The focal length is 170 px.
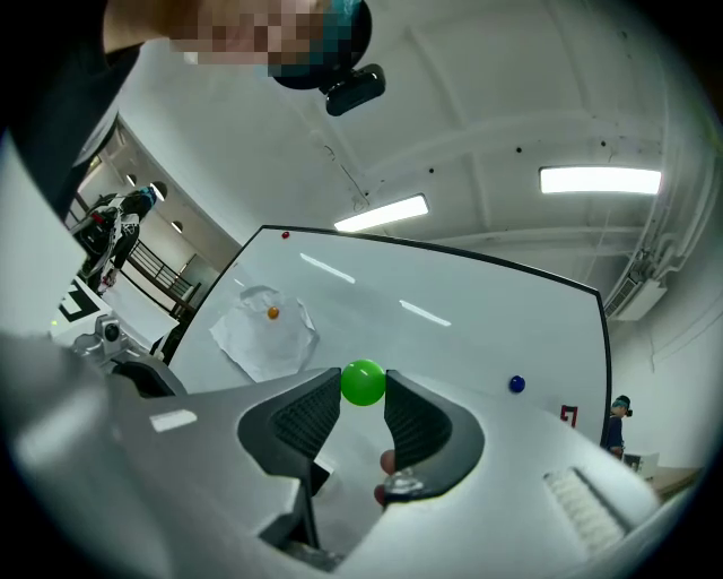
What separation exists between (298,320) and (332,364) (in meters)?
0.129

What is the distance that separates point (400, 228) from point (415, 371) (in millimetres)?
2797

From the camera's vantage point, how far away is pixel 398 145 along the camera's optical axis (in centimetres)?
175.5

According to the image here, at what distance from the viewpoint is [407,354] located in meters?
0.286

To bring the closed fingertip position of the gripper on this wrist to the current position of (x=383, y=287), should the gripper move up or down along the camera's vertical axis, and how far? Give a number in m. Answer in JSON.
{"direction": "up", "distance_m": 0.050}

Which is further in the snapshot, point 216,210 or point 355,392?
point 216,210

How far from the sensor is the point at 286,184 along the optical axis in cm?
228.9

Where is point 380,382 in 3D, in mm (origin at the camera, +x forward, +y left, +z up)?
(102, -11, -63)

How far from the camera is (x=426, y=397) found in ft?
0.208

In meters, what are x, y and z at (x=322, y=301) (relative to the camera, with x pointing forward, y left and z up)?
(0.386, 0.093, -0.035)

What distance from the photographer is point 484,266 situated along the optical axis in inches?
13.79

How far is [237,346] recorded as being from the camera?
0.337m

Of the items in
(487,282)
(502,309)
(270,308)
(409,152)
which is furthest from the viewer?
(409,152)

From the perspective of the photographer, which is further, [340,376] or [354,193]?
[354,193]

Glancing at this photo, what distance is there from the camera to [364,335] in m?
0.322

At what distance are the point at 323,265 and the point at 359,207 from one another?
190.0 cm

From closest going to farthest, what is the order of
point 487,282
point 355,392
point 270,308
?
point 355,392 → point 487,282 → point 270,308

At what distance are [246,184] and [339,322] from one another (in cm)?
286.0

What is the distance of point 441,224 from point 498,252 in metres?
0.964

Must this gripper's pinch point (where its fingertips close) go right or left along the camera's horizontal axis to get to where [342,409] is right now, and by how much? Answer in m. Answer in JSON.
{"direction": "left", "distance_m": 0.027}

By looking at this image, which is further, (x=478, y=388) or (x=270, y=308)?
(x=270, y=308)

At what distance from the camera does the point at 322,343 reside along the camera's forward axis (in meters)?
0.329

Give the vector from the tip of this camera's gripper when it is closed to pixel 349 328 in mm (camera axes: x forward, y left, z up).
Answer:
(230, 19, -32)

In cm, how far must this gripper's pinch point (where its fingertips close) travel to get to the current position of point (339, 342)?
22.8

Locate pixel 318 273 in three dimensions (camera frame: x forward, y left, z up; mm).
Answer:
(439, 118, 35)

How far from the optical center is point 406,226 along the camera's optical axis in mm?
2721

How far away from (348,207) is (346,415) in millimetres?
2588
